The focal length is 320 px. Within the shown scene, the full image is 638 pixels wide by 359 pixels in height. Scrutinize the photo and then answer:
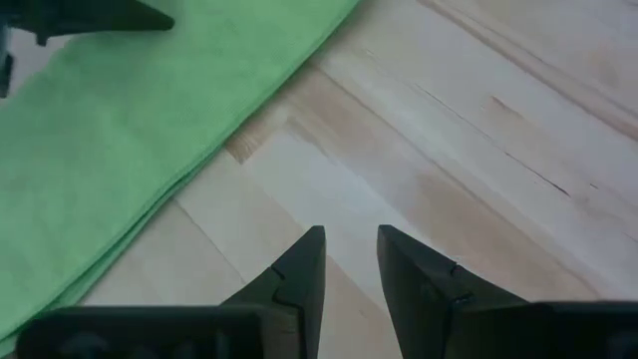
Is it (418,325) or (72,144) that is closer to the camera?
(418,325)

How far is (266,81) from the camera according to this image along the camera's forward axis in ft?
0.706

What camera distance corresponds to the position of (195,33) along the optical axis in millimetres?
234

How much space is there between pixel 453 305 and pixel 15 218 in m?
0.286

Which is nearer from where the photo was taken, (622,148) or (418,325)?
(418,325)

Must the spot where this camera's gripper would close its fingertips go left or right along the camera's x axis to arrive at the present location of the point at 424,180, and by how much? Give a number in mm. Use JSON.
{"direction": "right", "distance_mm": 47}

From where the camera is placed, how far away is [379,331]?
0.167 metres

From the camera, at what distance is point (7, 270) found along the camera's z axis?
213 millimetres

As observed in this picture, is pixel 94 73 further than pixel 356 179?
Yes

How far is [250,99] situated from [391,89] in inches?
3.56

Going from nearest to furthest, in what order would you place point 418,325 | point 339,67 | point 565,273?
point 418,325 < point 565,273 < point 339,67

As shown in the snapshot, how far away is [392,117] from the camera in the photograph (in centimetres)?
19.5

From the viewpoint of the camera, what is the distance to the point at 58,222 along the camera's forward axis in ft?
0.705

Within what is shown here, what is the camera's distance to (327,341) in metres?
0.170

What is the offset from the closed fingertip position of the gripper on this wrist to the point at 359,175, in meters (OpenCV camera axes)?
(0.012, -0.022, 0.080)

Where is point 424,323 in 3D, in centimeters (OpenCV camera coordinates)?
(2.3, 3.1, 7.1)

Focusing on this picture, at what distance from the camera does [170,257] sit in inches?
7.73

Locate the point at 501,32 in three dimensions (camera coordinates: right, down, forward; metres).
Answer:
(0.111, -0.091, 0.197)

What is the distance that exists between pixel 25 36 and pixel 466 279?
360 mm

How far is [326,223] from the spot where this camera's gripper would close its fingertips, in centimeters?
7.7

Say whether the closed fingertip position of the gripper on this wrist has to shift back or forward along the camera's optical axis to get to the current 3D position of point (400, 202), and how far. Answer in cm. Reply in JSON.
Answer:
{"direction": "forward", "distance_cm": 7.2}

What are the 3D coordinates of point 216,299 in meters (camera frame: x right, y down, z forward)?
(-0.060, 0.068, 0.185)

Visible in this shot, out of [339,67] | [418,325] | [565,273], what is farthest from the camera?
[339,67]

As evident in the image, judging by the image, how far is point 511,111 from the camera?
18.4cm

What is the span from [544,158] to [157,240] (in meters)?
0.230

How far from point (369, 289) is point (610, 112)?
0.163 meters

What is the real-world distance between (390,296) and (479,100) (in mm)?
145
